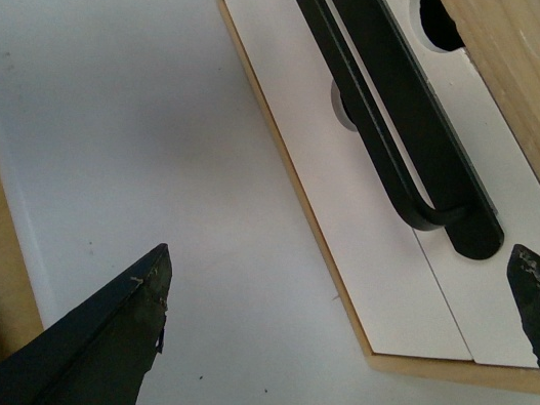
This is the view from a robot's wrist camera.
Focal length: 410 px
To aim the arm at the drawer @ [419, 299], jog it 6.2 centimetres right and 11.6 centimetres down.
Projected onto the approach axis, the distance from the fingertips to the handle @ [463, 209] comes to 7.0 centimetres.
Projected onto the approach axis, the distance from the fingertips to the drawer @ [419, 299] comes to 8.9 centimetres.
Relative to the end effector, the handle @ [463, 209] falls on the right.
